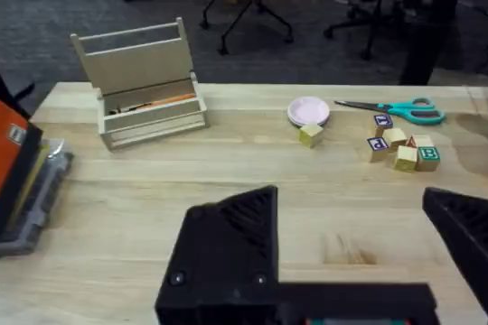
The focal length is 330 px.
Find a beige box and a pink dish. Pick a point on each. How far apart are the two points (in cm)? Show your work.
Beige box: pixel (141, 75), depth ≈ 62.6 cm
Pink dish: pixel (308, 109), depth ≈ 65.0 cm
Offset in the image plane ≈ 32.6 cm
Depth offset = 65.0 - 62.6 = 2.4 cm
Total distance = sqrt(offset in the image plane^2 + depth offset^2) = sqrt(32.6^2 + 2.4^2) = 32.7 cm
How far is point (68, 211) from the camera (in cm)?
50.6
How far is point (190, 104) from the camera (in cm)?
61.5
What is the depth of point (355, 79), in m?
2.304
